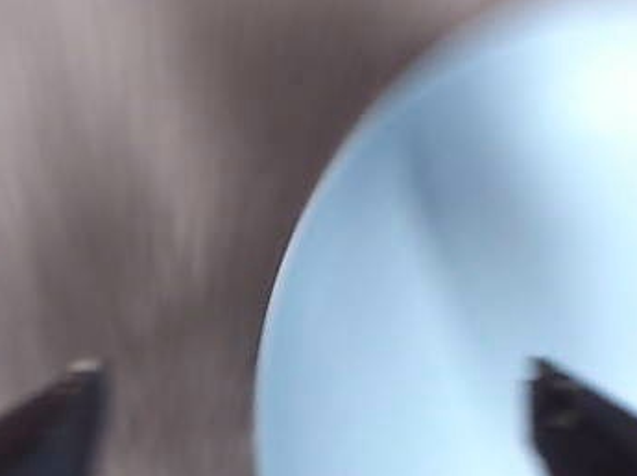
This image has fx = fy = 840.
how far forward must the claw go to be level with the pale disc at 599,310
101 millimeters.
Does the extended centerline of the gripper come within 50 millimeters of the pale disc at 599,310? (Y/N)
N.
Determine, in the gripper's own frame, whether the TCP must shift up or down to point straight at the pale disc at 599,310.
Down.
